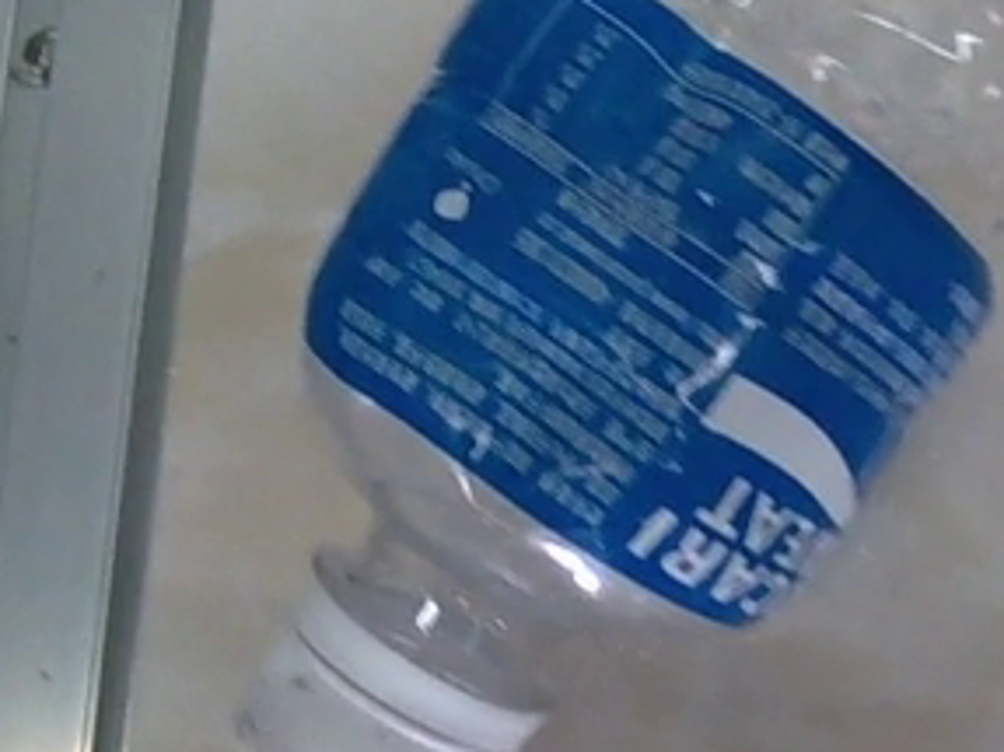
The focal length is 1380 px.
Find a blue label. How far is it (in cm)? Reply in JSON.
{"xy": [617, 271], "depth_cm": 12.7}
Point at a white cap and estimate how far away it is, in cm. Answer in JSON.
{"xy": [369, 743], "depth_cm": 14.6}
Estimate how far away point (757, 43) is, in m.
0.142
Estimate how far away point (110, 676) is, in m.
0.217
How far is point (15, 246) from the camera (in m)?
0.232
